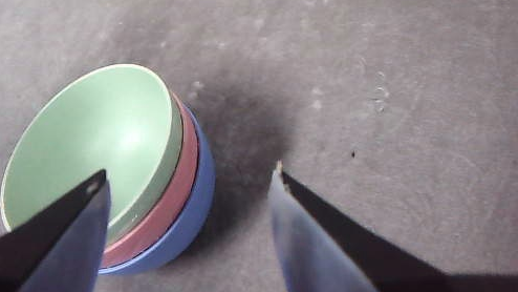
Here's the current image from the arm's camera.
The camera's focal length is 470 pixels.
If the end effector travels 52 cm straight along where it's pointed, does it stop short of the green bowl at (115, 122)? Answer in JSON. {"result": false}
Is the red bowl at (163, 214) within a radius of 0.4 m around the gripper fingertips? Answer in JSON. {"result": true}
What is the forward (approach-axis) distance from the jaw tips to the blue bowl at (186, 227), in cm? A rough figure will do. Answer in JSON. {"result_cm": 14}
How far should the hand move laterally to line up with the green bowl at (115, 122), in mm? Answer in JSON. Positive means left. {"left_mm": 64}
